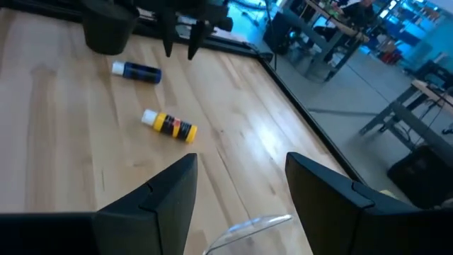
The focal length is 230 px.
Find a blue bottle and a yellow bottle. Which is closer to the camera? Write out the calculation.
Blue bottle: at (132, 71), depth ≈ 48.4 cm
Yellow bottle: at (167, 124), depth ≈ 41.9 cm
Comparison: 41.9 < 48.4
Closer: yellow bottle
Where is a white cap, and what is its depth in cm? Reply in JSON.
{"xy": [118, 64], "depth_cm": 47.4}
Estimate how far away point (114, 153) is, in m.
0.365
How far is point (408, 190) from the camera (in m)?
2.461
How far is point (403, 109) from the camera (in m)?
2.742
